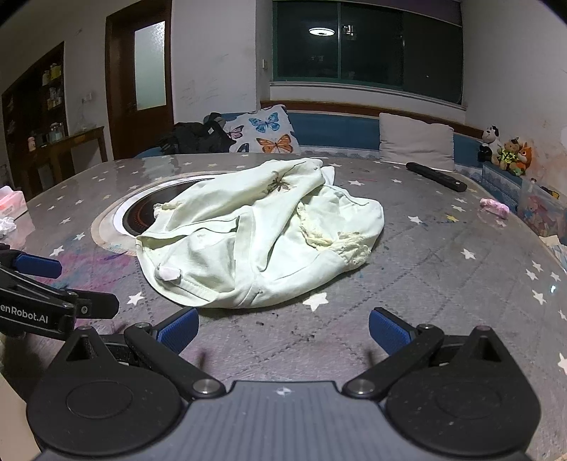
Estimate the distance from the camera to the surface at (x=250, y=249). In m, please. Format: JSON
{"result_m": 0.24}

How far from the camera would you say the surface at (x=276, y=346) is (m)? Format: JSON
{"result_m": 0.17}

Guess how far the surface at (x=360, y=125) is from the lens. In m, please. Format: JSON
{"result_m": 1.71}

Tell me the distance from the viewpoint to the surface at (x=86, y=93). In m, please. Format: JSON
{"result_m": 1.92}

